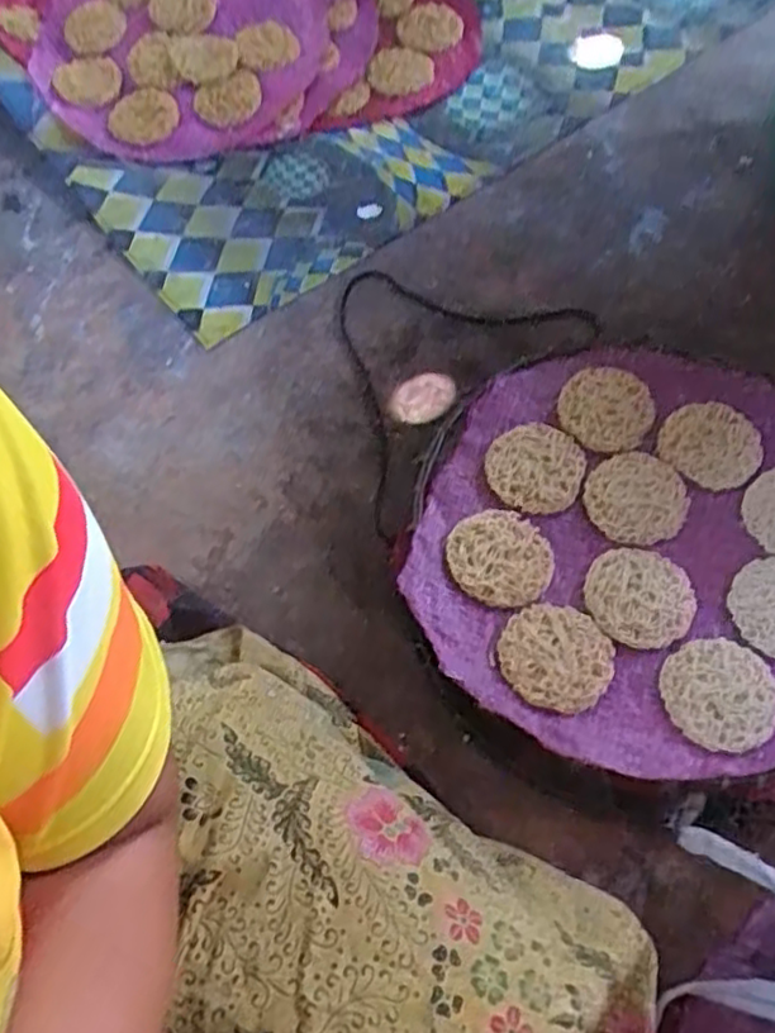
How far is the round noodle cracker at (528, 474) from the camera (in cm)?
62.7
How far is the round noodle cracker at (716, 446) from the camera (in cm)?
63.4
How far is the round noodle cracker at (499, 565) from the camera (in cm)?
58.8
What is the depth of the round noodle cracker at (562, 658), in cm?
55.5
